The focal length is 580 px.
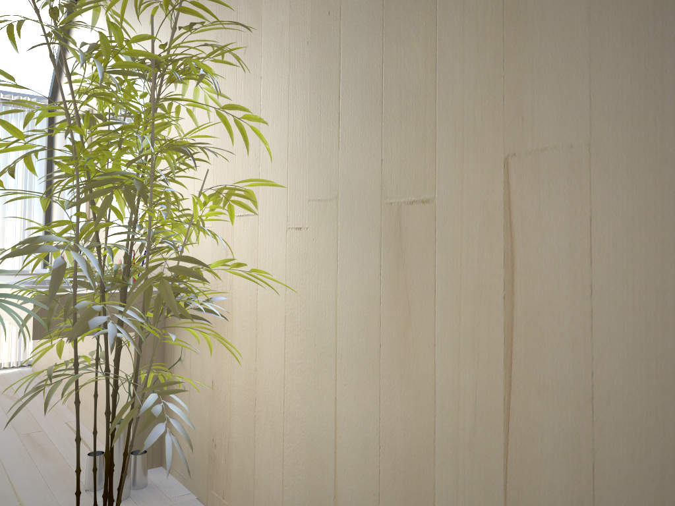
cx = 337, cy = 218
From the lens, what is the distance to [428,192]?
1.32 metres

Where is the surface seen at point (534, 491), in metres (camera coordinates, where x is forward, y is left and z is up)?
(1.07, -0.36, -0.50)

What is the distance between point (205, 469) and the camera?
2.21 m

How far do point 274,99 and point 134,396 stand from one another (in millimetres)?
991

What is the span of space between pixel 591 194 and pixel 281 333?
109cm

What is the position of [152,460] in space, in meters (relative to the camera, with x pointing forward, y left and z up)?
(2.55, 0.81, -1.06)

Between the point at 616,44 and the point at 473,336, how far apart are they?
0.61m

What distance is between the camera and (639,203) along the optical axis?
940 mm

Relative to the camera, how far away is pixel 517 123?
3.72ft

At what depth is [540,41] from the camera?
43.3 inches

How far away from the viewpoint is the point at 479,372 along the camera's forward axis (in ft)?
3.89

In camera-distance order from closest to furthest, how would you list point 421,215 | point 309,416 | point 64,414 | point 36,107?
point 421,215
point 309,416
point 64,414
point 36,107

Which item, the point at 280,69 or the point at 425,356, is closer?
the point at 425,356

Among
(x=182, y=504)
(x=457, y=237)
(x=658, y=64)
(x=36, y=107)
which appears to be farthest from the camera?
(x=36, y=107)

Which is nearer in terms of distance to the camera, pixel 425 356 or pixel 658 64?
pixel 658 64

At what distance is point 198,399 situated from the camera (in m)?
2.29

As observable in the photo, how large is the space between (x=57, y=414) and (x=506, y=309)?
10.1 ft

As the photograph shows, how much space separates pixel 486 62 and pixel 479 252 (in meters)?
0.39

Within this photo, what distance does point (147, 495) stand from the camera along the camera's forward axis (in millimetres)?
2280

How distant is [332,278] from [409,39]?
655 mm

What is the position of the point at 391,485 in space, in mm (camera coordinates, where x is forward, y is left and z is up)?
(1384, -127, -636)

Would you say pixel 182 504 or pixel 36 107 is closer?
pixel 182 504

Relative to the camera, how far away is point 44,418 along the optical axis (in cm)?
326
